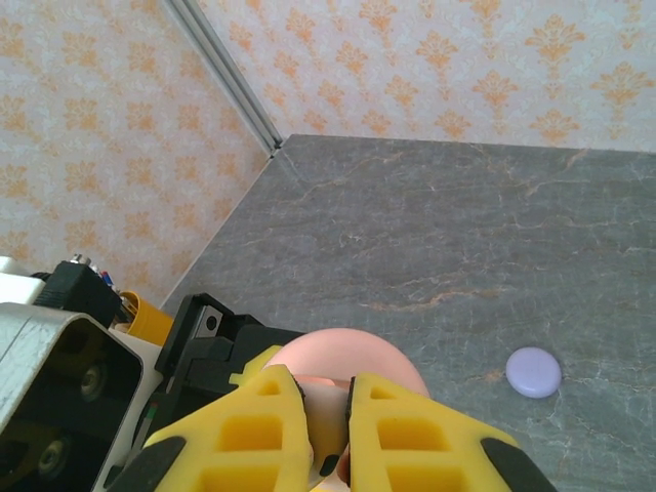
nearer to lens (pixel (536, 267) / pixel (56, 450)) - Pixel (56, 450)
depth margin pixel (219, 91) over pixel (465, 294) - 31.3 cm
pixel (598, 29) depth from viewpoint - 42.3 cm
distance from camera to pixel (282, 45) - 67.7 cm
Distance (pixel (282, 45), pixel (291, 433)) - 71.7 cm
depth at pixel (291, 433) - 6.5 cm
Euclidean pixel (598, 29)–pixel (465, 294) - 32.1 cm
